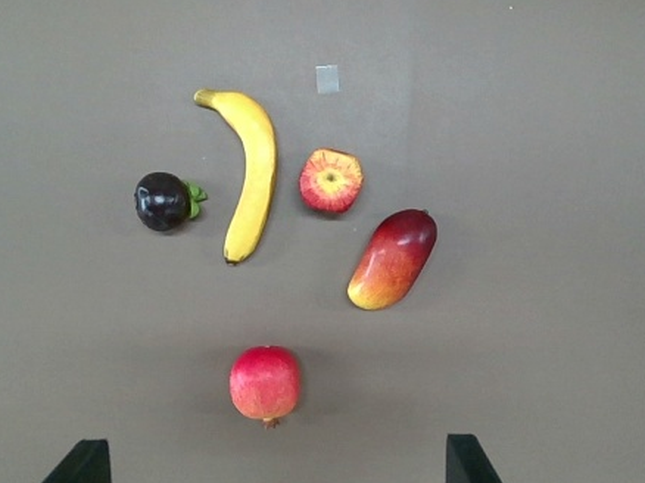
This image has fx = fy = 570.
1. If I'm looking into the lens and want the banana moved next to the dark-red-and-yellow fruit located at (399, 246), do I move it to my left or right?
Left
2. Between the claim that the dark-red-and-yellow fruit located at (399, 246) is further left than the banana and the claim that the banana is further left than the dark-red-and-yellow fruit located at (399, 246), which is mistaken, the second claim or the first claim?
The first claim
